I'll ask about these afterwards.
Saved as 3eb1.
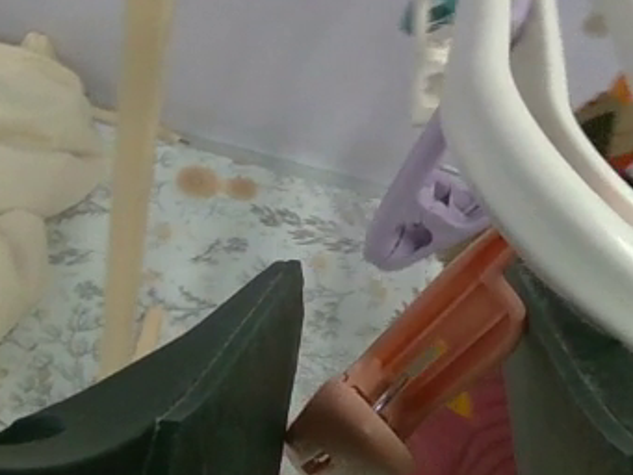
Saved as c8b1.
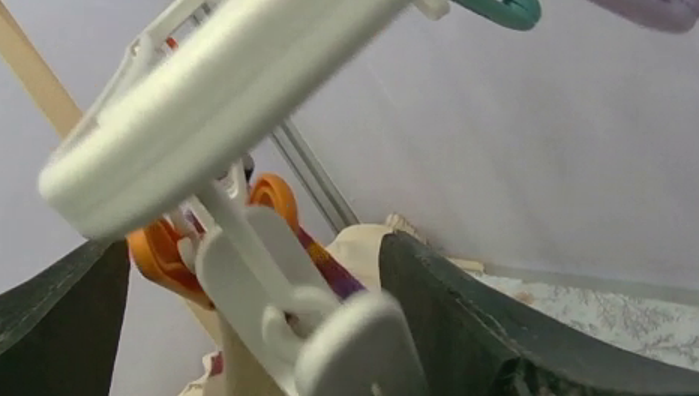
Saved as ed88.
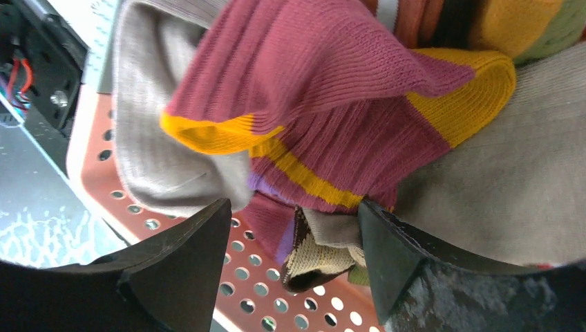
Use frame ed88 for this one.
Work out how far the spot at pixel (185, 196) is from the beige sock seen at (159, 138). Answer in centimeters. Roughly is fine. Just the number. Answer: 3
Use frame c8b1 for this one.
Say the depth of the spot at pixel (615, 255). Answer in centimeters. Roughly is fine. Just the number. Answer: 68
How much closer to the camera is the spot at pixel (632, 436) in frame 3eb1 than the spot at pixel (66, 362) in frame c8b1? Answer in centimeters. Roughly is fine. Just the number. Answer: 3
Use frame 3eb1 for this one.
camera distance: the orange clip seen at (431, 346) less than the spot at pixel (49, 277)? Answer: Yes
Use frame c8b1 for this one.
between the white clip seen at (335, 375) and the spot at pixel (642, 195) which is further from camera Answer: spot at pixel (642, 195)
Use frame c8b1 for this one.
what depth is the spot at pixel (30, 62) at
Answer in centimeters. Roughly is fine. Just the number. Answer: 45
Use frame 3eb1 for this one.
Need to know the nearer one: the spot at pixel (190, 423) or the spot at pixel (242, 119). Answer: spot at pixel (190, 423)
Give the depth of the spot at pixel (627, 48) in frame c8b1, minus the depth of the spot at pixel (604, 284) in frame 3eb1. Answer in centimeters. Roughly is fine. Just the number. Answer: 42
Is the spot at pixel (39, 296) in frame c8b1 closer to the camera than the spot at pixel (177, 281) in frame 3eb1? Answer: Yes
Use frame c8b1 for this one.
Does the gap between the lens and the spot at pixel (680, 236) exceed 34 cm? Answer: Yes
